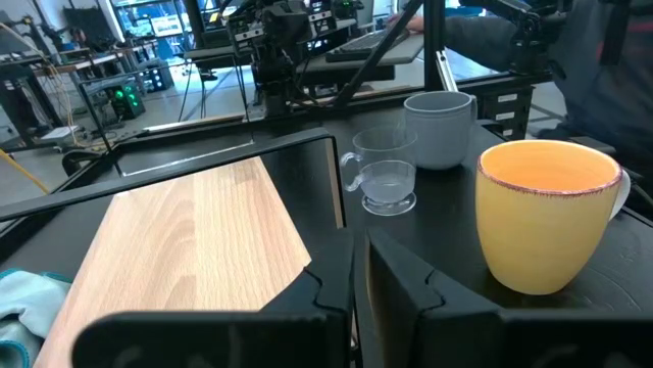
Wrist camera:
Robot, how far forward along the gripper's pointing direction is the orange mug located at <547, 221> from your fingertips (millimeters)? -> 101 mm
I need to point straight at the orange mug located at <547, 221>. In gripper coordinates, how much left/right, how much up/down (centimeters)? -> 13.5 cm right; 4.0 cm down
